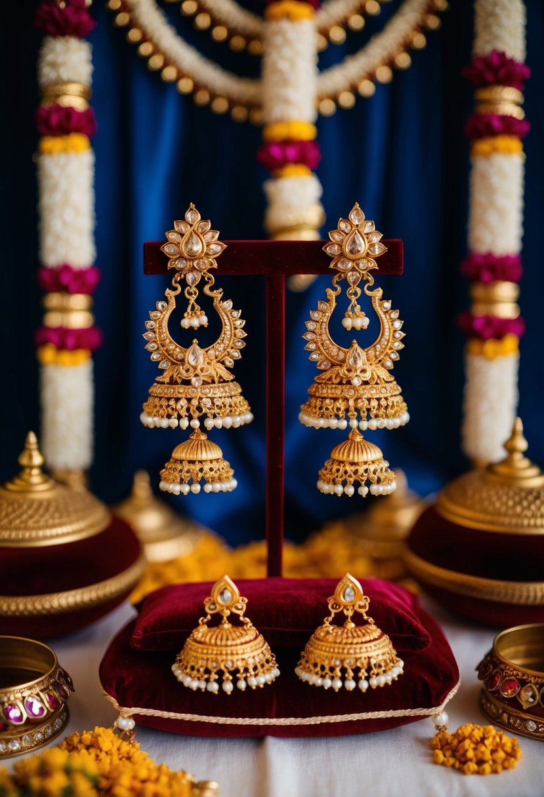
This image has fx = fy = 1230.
What's the depth of the velvet t-bar stand at (275,279) in this frame?
Options: 9.9 cm | 47.3 cm | 21.7 cm
47.3 cm
Does the maroon velvet cushion at (288,691) fall at a range of less than 57 cm from the camera?
Options: No | Yes
Yes
What's the distance between the orange flower pile at (476,750) and the gold chandelier earring at (355,366)?
Options: 42.0 cm | 14.5 cm | 24.7 cm
14.5 cm
